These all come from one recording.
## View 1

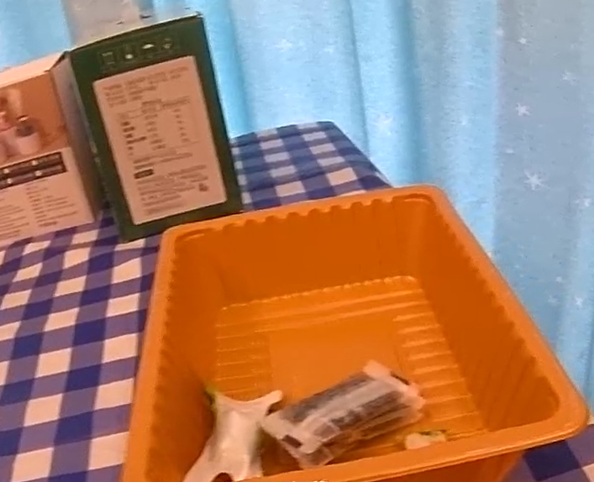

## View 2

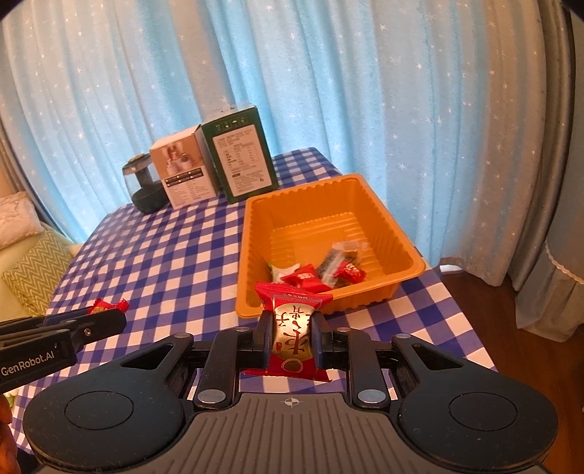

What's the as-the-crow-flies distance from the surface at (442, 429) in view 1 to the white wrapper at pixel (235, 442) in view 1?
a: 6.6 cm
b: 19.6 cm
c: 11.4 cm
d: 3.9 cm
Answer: c
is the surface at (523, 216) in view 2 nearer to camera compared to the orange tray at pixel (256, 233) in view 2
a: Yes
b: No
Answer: b
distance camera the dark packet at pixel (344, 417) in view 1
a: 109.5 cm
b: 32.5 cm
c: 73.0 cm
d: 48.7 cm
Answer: b
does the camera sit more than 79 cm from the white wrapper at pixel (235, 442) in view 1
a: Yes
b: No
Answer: b
